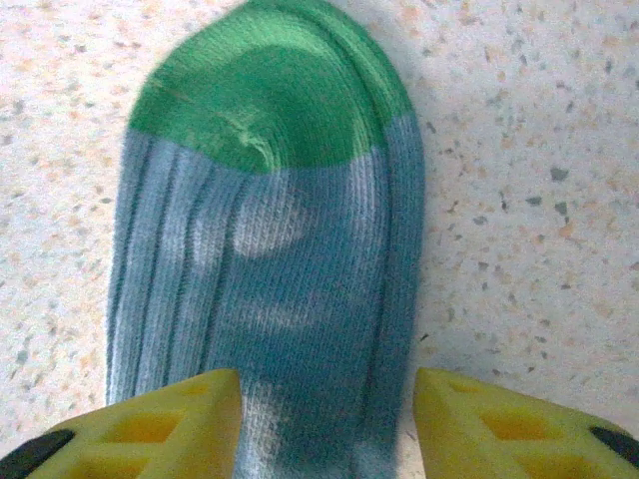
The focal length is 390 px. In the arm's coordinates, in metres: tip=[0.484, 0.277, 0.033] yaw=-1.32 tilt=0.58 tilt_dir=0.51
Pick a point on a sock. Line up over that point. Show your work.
Sock: at (270, 212)
Where the gripper would land: (334, 376)
Offset right in the image ≈ -0.017 m
Offset up in the image ≈ 0.045 m
Image right, in the arm's axes = (cos(yaw), sin(yaw)) = (cos(-1.32), sin(-1.32)) = (0.248, -0.969)
Image up, in the arm's axes = (-sin(yaw), cos(yaw)) = (0.969, 0.248)
Move = offset right × image right + offset up × image up = -0.017 × (0.248, -0.969) + 0.045 × (0.969, 0.248) = (0.039, 0.028) m
New position = tip + move = (0.484, 0.277) + (0.039, 0.028) = (0.523, 0.305) m
Length of the move = √(0.039² + 0.028²) = 0.048 m
Already lined up (within 0.02 m)? 0.048 ≥ 0.02, so no
